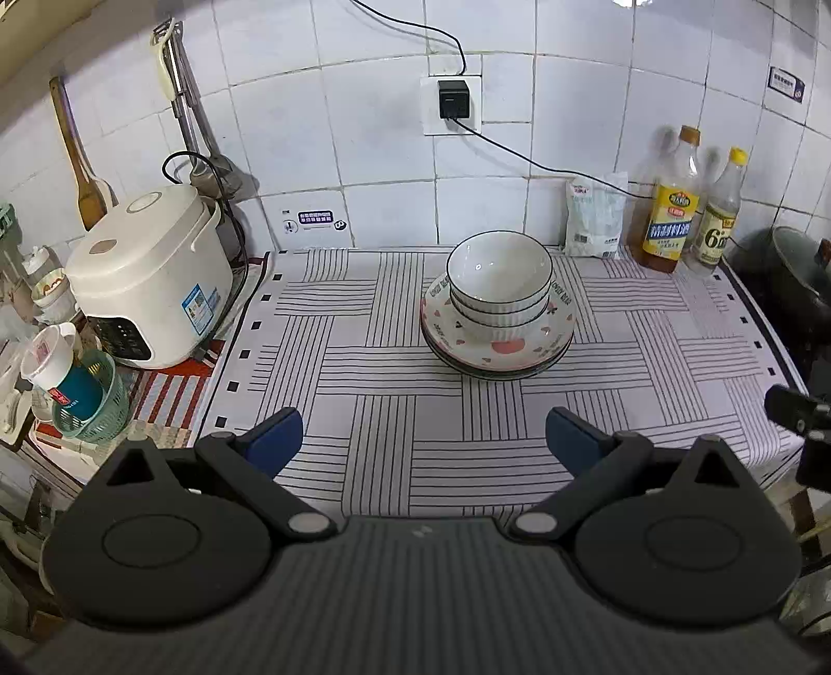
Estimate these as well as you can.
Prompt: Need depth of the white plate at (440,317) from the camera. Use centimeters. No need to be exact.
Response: around 51 centimeters

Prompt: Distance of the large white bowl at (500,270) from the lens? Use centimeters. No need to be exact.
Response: around 46 centimeters

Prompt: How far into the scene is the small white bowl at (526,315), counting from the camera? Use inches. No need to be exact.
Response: around 16 inches

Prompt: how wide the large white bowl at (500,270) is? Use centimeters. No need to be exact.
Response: around 12 centimeters

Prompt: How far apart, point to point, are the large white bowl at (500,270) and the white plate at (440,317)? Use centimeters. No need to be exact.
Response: around 10 centimeters

